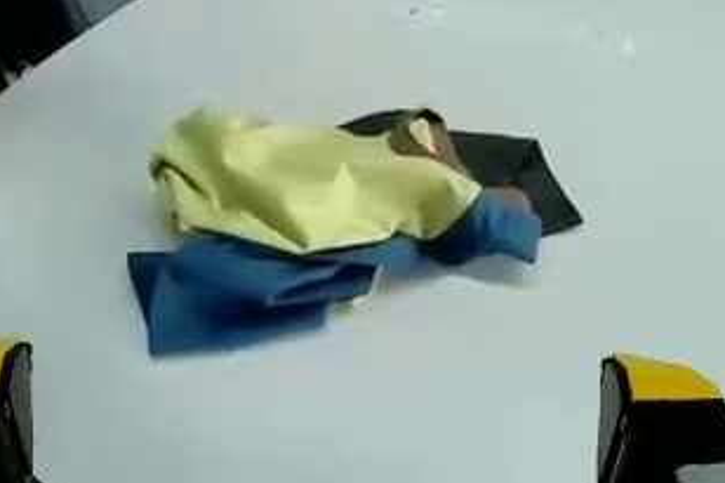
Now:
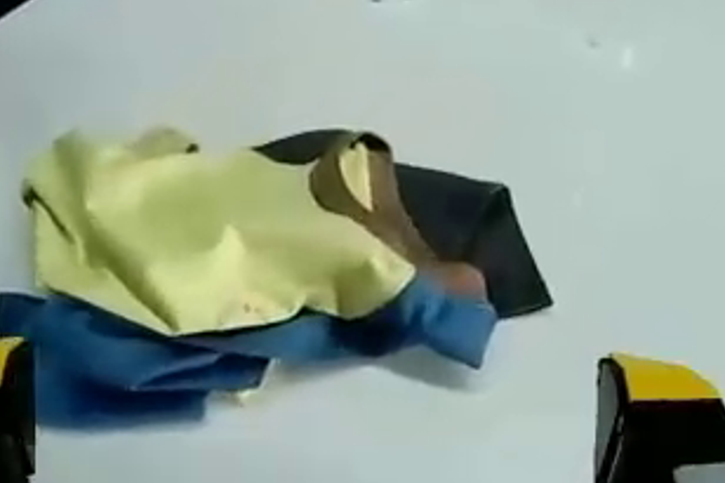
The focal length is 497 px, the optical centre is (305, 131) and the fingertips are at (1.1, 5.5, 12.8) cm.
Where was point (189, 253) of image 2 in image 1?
[314, 185]
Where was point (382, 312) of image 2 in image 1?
[456, 225]
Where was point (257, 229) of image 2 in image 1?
[364, 164]
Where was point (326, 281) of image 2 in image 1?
[414, 206]
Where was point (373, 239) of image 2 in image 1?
[447, 168]
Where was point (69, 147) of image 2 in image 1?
[198, 121]
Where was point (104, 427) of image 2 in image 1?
[240, 340]
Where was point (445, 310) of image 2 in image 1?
[504, 217]
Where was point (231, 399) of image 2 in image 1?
[346, 307]
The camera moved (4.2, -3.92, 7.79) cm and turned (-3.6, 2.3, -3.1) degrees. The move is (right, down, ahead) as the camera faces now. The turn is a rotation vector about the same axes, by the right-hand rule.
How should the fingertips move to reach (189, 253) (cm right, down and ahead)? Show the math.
In image 1: (314, 185)
Lens distortion: small
With the camera's turn undone = (314, 185) rotated by (3.6, -2.3, 3.1) degrees = (292, 153)
Parallax in x = 292 − 189 = 103 px
Pixels from centre = 292 − 305 = -13 px
Depth = (focal length × move right − pixels from centre × move ahead) ÷ parallax = (497 × 4.2 − (-13) × 7.79) ÷ 103 = (2087.4 − (-101.27)) ÷ 103 = 2188.67 ÷ 103 = 21.2 cm
Right of the camera ≈ -5.2 cm
Down from the camera ≈ 5.4 cm
Offset = (right, down, depth) − fingertips = (-5.2, 5.4, 21.2) − (1.1, 5.5, 12.8) = (-6.3, -0.1, 8.4) cm
Would the fingertips close on that exact spot? no
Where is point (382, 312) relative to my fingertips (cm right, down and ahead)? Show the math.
In image 1: (456, 225)
Lens distortion: small
With the camera's turn undone = (456, 225) rotated by (3.6, -2.3, 3.1) degrees = (429, 199)
Parallax in y = 199 − 312 = -113 px
Pixels from centre = 199 − 131 = 68 px
Depth = (focal length × move down − pixels from centre × move ahead) ÷ parallax = (497 × (-3.92) − 68 × 7.79) ÷ (-113) = (-1948.24 − 529.72) ÷ (-113) = -2477.96 ÷ (-113) = 21.9 cm
Right of the camera ≈ 3.6 cm
Down from the camera ≈ 8.4 cm
Offset = (right, down, depth) − fingertips = (3.6, 8.4, 21.9) − (1.1, 5.5, 12.8) = (2.5, 2.9, 9.1) cm
Would the fingertips close on that exact spot? no
